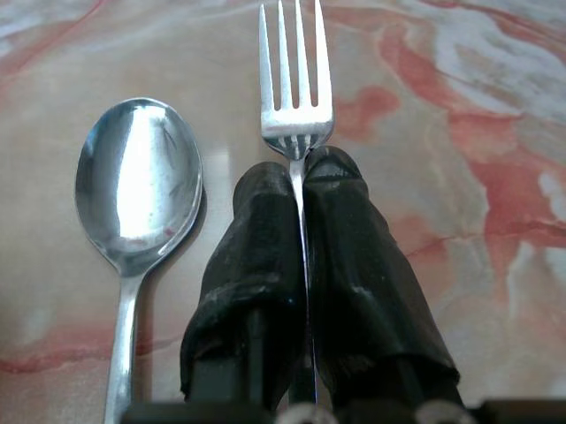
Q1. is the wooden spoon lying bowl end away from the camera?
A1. yes, but it's metal, not wooden

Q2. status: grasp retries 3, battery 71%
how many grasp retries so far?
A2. 3 retries

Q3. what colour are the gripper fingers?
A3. The gripper fingers are black.

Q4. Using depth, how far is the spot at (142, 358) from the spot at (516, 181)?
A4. 15.3 cm

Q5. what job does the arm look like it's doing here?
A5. picking up a fork

